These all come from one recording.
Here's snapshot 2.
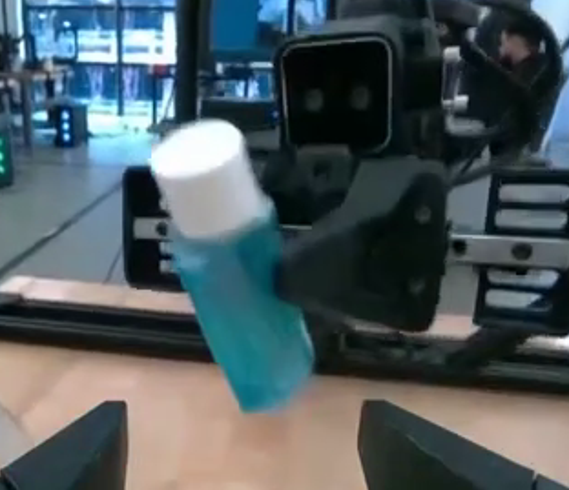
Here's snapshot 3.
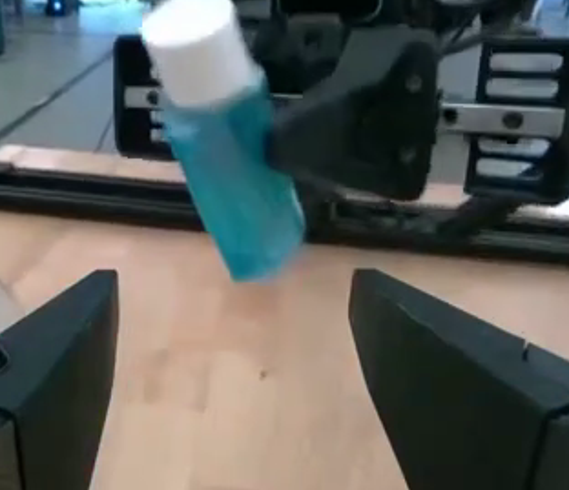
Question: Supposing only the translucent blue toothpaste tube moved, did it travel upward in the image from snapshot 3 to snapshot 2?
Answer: no

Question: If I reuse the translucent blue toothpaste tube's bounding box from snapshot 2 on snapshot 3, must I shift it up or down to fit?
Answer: up

